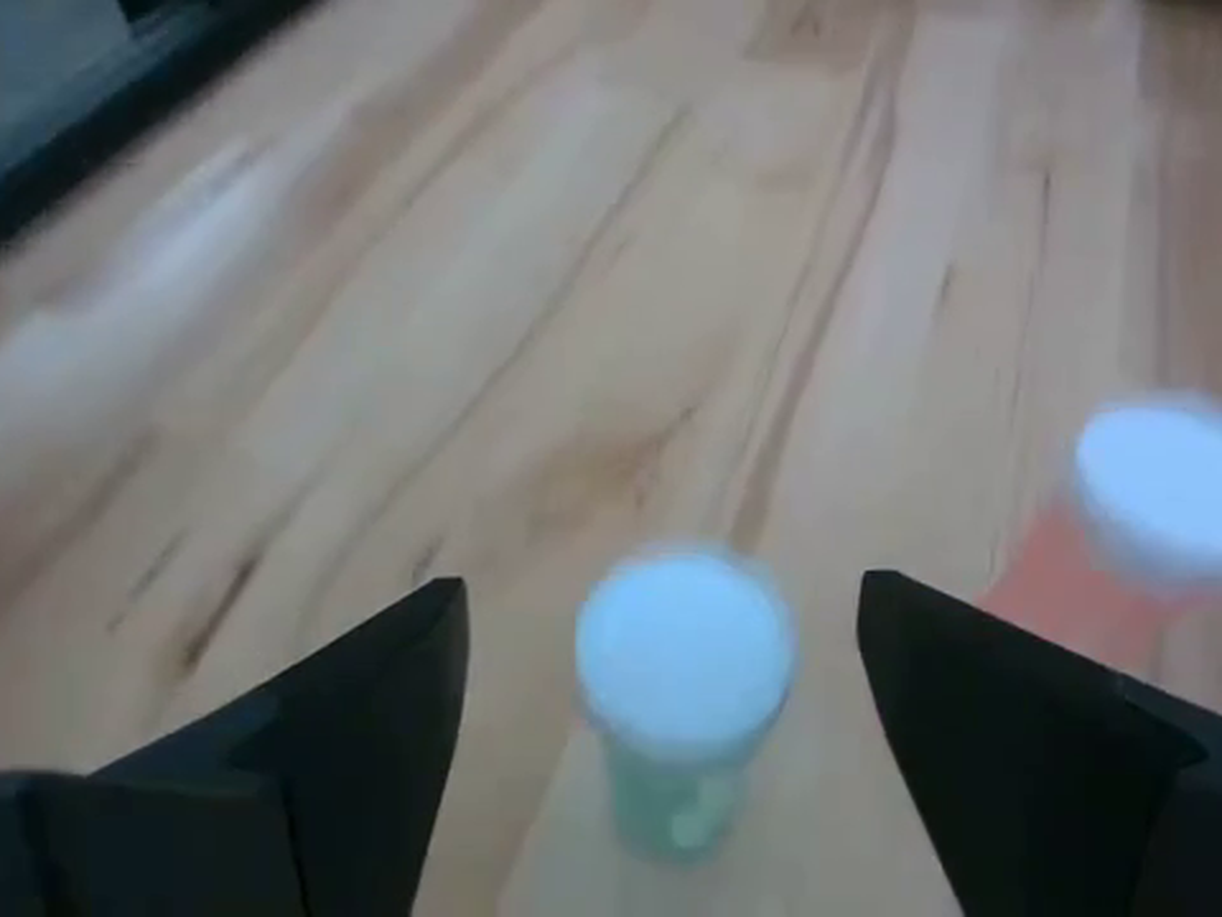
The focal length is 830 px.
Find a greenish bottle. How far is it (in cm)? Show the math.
Pixel: (683, 689)
Opposite edges: (591, 719), (787, 691)
Apparent span = sqrt((787 - 591)^2 + (719 - 691)^2) = 198 px
True span ≈ 2.3 cm
Distance = focal length * true span / apparent span = 830 * 2.3 / 198 = 9.6 cm
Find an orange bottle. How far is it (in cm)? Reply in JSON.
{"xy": [1149, 520], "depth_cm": 10.3}
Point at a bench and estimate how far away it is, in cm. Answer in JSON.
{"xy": [523, 332], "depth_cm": 22.0}
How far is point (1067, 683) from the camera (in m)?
0.071
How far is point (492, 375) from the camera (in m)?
0.211
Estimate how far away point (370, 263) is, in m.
0.242
